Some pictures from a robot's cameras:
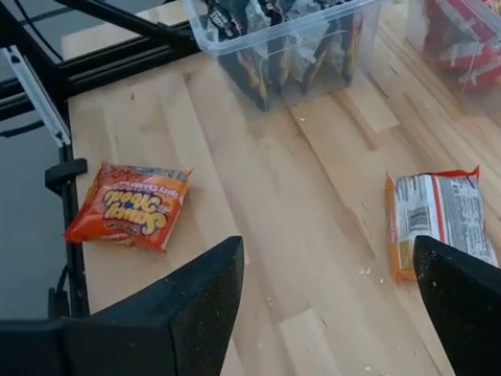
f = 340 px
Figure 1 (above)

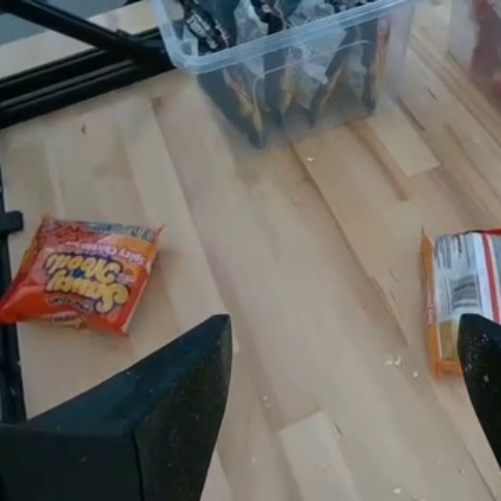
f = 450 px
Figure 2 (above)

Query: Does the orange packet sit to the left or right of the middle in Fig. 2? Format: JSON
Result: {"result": "left"}
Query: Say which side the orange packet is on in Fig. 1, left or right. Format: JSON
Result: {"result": "left"}
